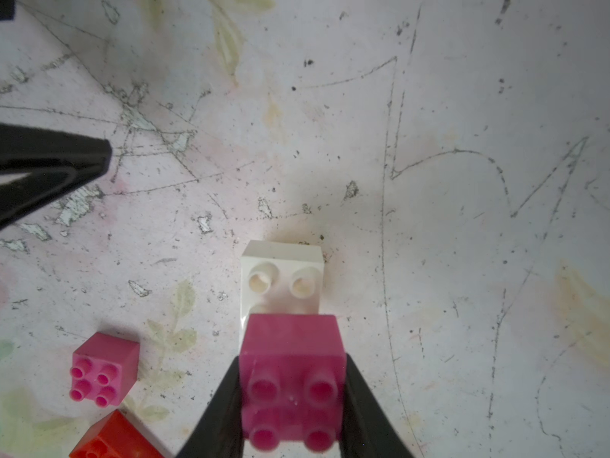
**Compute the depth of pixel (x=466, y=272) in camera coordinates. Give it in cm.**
~16.2 cm.

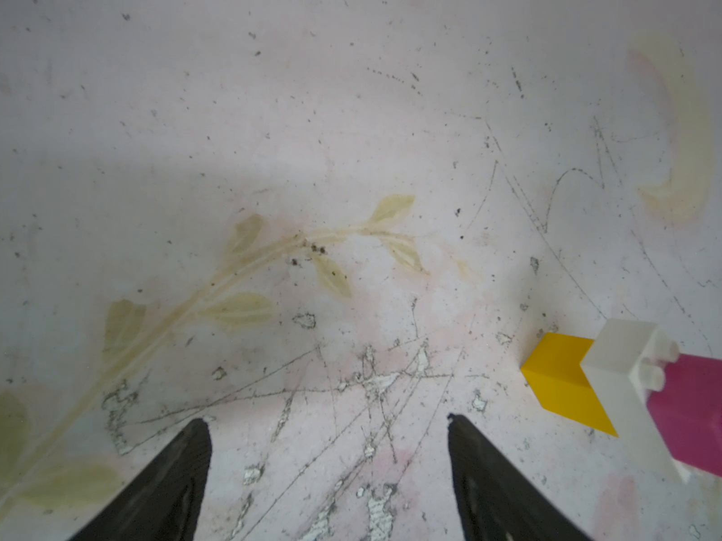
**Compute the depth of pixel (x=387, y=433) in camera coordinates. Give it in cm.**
~15.3 cm.

